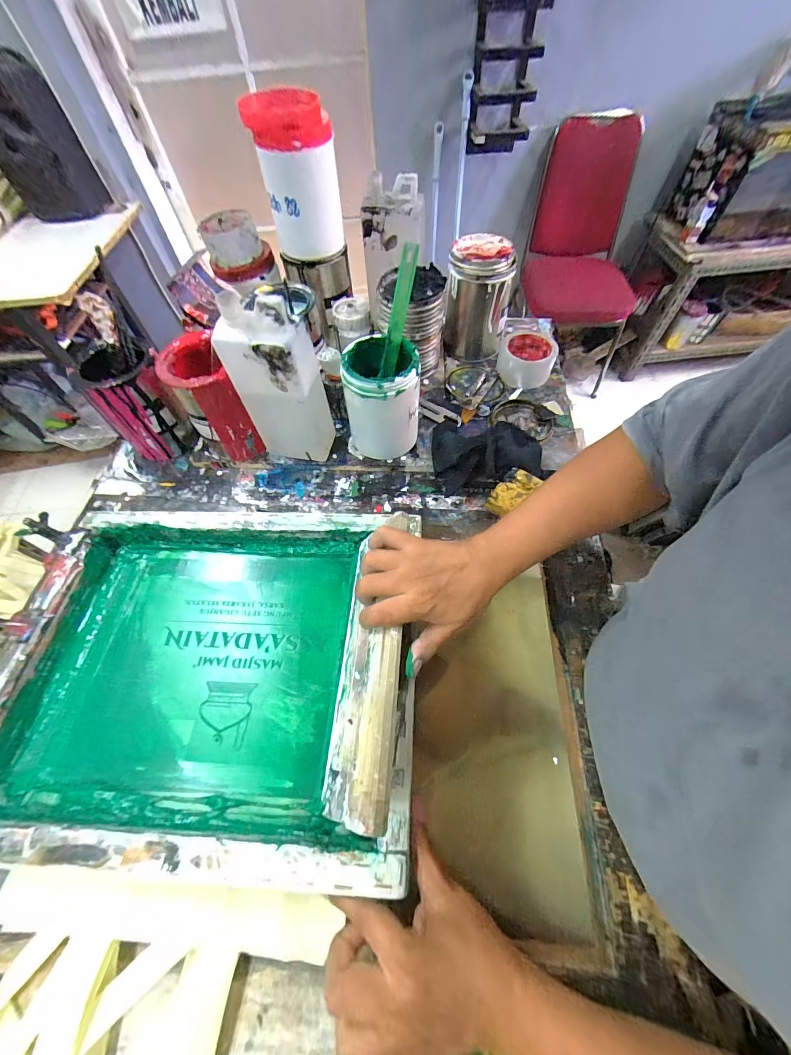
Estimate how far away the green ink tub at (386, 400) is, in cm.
50.9
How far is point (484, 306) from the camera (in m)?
0.59
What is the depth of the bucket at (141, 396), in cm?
54.1
